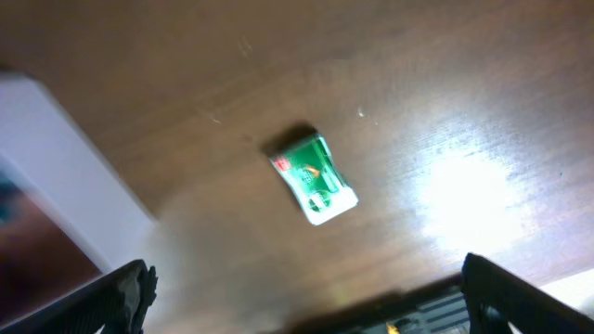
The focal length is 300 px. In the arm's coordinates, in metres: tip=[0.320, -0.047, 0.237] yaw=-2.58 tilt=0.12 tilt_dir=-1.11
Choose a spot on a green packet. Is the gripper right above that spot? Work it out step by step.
Green packet: pixel (303, 163)
Spot straight below the gripper: (293, 131)
Gap right in the picture ≈ 0.010 m
Gap up in the picture ≈ -0.027 m
Picture right, in the arm's axes = (cos(yaw), sin(yaw)) = (cos(-2.58), sin(-2.58)) = (-0.846, -0.533)
Picture up, in the arm's axes = (-sin(yaw), cos(yaw)) = (0.533, -0.846)
Move = gap right · picture right + gap up · picture up = 0.010 · (-0.846, -0.533) + (-0.027) · (0.533, -0.846) = (-0.023, 0.018) m
Goal = tip + move = (0.320, -0.047) + (-0.023, 0.018) = (0.297, -0.029) m
Distance to move = √((-0.023)² + 0.018²) = 0.029 m
Lined up (within 0.02 m)? 0.029 ≥ 0.02, so no
